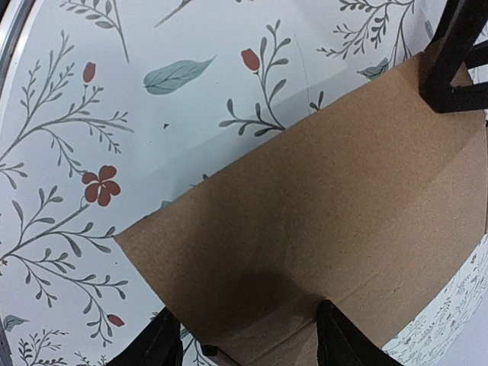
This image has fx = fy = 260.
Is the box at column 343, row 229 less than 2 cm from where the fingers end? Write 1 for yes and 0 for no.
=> 0
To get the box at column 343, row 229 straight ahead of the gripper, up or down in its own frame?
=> up
